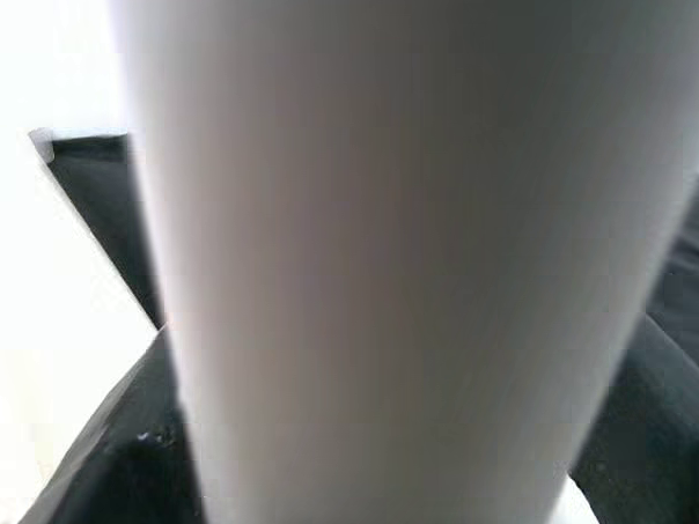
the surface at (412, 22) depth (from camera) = 1.6 in
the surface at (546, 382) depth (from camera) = 2.4 in
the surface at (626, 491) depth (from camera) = 2.6 in
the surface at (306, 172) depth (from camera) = 1.9 in
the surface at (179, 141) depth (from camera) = 2.1 in
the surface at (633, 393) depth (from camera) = 2.5 in
